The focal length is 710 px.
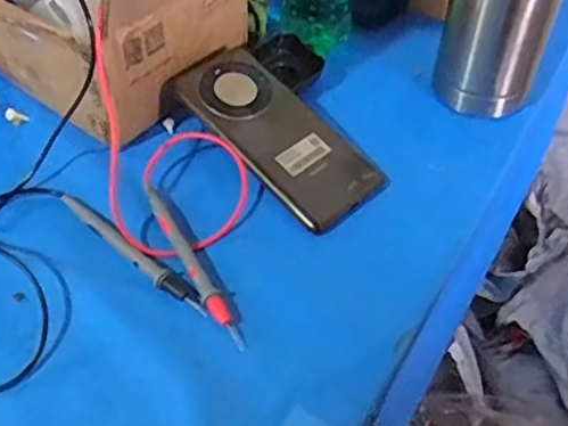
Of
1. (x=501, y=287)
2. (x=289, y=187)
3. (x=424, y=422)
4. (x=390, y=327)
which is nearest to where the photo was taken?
(x=390, y=327)

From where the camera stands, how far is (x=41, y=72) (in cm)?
54.5

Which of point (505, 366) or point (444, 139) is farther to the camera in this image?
point (505, 366)

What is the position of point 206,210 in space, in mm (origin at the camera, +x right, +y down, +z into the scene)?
(-55, -2, 504)

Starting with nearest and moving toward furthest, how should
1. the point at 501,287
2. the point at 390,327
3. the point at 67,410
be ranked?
the point at 67,410 → the point at 390,327 → the point at 501,287

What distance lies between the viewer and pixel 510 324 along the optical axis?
1.00m

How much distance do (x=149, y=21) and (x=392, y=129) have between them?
0.680 feet

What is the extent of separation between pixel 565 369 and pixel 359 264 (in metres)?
0.64

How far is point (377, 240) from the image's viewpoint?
19.55 inches

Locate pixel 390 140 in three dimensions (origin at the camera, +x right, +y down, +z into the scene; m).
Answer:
(0.084, -0.057, 0.558)

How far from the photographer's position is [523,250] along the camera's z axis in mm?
954

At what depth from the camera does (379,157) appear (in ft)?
1.79

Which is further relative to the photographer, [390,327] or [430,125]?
[430,125]

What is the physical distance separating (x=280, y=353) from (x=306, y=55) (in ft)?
0.90

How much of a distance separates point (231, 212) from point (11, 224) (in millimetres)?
156

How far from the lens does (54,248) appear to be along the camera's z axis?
48.3 centimetres

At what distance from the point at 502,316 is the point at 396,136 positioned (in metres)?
0.53

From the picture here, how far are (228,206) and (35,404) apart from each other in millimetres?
182

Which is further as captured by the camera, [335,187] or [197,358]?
[335,187]

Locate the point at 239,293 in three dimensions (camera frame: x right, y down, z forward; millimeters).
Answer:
(-29, 53, 467)

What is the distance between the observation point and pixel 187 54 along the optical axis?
55.5cm

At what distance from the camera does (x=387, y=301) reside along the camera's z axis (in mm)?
471

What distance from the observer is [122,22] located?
460mm
